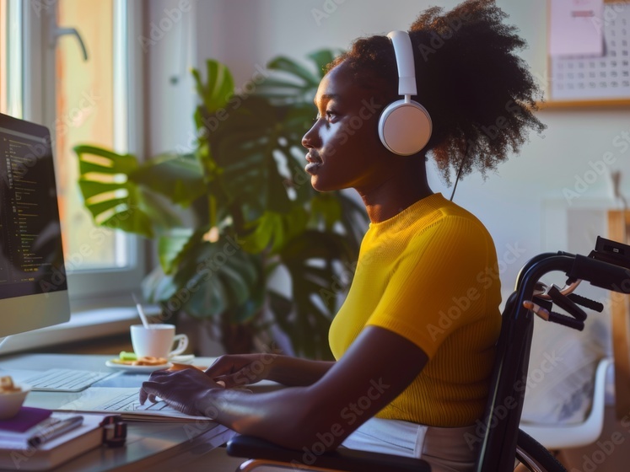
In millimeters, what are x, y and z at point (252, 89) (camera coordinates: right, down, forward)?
(-212, -496, 2500)

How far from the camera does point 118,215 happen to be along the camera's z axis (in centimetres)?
223

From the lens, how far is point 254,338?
2570 mm

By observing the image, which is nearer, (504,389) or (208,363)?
(504,389)

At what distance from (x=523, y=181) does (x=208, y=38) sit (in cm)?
125

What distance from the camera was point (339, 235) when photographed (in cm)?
238

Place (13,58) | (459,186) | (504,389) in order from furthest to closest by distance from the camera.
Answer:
(459,186) > (13,58) > (504,389)

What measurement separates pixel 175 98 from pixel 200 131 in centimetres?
30

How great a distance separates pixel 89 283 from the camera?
2.36 m

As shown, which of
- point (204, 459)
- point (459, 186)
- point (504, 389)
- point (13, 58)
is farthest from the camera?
point (459, 186)

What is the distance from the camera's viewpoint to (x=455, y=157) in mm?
1298

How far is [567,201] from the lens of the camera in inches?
94.9

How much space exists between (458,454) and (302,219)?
4.39 ft

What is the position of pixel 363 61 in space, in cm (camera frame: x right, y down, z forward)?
(8, -28, 119)

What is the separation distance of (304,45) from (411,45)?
162 cm

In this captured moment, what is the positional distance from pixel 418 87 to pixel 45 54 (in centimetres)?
143

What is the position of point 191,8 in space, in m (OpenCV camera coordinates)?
(-0.45, -0.84, 2.69)

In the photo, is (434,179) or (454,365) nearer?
(454,365)

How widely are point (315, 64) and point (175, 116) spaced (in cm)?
58

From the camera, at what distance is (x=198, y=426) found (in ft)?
3.35

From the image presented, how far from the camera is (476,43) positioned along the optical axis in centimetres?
121

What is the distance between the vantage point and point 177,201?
2.27 m

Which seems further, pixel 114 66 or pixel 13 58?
pixel 114 66
